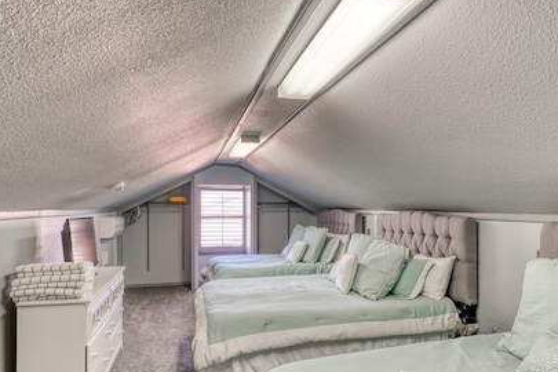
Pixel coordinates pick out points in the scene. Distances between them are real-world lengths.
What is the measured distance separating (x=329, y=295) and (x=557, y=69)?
2383mm

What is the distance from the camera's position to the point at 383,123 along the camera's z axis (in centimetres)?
224

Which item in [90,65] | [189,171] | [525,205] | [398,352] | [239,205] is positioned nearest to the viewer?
[90,65]

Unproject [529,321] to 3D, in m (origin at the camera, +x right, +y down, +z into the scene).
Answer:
(1.26, 0.68, 1.88)

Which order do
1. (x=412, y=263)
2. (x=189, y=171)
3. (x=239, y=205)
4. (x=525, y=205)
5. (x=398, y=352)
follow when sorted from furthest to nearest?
1. (x=239, y=205)
2. (x=189, y=171)
3. (x=412, y=263)
4. (x=525, y=205)
5. (x=398, y=352)

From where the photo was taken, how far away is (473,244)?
2.97m

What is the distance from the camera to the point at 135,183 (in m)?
4.27

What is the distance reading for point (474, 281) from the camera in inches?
116

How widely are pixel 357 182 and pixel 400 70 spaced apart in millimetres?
2153

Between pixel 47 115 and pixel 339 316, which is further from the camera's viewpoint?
pixel 339 316

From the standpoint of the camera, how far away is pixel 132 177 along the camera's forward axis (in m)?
3.67

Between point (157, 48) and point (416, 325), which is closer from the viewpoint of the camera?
point (157, 48)

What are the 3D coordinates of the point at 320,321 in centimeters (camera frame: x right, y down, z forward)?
(30, 99, 279)

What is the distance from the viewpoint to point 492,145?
75.3 inches

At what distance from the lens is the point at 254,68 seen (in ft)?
5.85

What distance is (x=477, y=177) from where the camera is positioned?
7.68 feet

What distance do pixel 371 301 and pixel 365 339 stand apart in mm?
328

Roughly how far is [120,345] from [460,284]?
117 inches

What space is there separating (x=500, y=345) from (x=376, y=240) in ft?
5.62

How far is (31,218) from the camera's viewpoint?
9.43 feet

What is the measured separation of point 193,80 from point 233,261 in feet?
12.1

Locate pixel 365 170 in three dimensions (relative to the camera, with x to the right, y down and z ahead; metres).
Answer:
(0.73, -0.12, 3.25)
